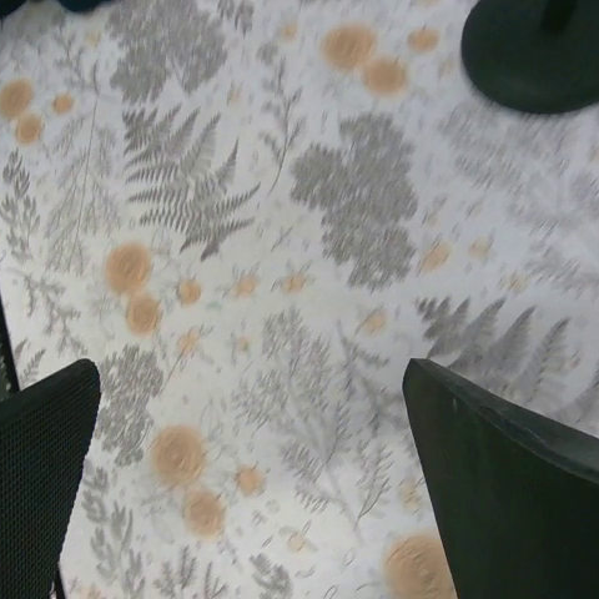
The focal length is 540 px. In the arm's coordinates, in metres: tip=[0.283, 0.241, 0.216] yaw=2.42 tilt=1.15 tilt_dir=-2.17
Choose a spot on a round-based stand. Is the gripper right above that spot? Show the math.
Round-based stand: pixel (549, 50)
Where the gripper would land: (347, 416)
Gap right in the picture ≈ 0.145 m
Gap up in the picture ≈ 0.227 m
Picture right, in the arm's axes = (cos(yaw), sin(yaw)) = (cos(2.42), sin(2.42)) = (-0.751, 0.661)
Picture up, in the arm's axes = (-sin(yaw), cos(yaw)) = (-0.661, -0.751)
Move = gap right · picture right + gap up · picture up = 0.145 · (-0.751, 0.661) + 0.227 · (-0.661, -0.751) = (-0.259, -0.075) m
Goal = tip + move = (0.283, 0.241) + (-0.259, -0.075) = (0.024, 0.166) m
Length of the move = √((-0.259)² + (-0.075)²) = 0.270 m
Lined up (within 0.02 m)? 0.270 ≥ 0.02, so no
